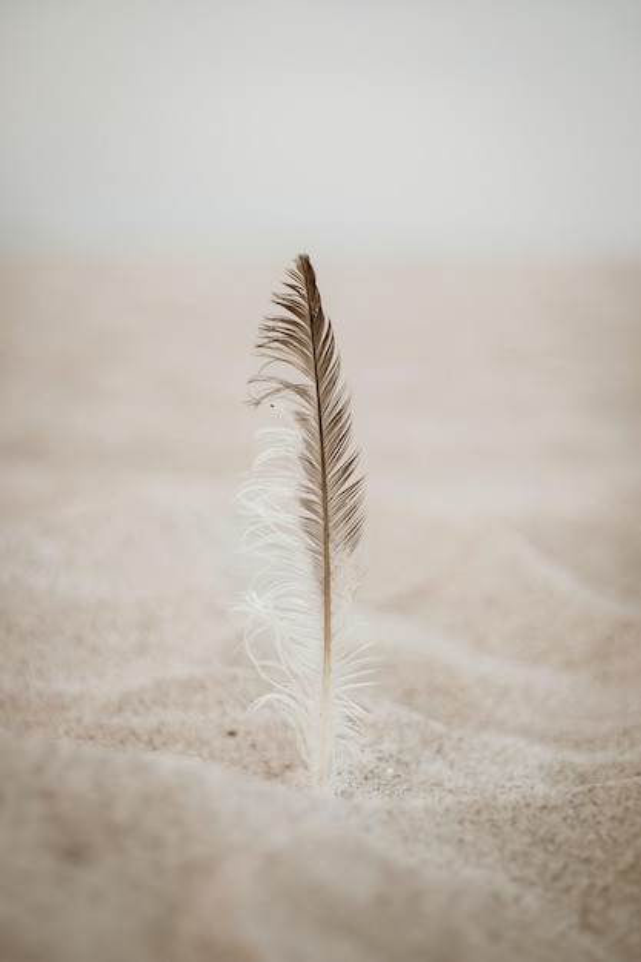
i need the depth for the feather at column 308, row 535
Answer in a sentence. The depth of the feather at column 308, row 535 is 28.1 cm.
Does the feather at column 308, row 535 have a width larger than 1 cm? Yep
